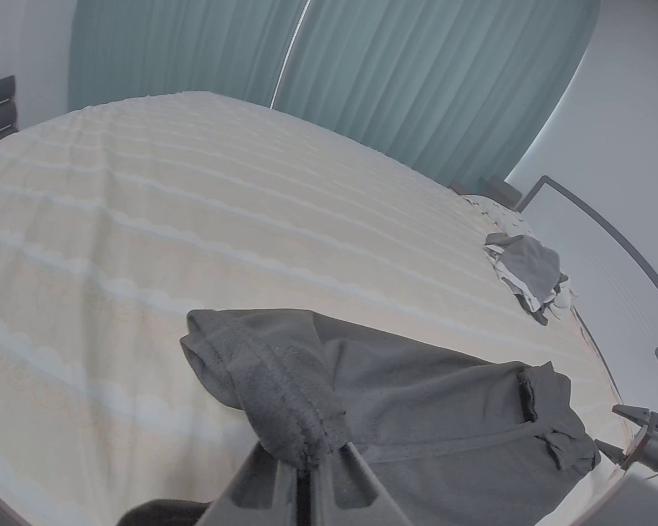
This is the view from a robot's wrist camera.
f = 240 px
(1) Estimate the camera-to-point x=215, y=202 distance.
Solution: Estimated at 267 mm.
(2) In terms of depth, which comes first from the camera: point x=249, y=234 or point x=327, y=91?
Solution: Point x=249, y=234 is in front.
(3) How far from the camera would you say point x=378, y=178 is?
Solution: The camera is 689 mm from point x=378, y=178.
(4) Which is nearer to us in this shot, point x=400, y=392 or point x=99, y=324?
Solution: Going with point x=99, y=324.
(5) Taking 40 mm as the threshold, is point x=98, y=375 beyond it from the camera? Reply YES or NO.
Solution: YES
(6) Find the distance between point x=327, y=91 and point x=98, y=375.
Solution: Somewhere around 1621 mm.
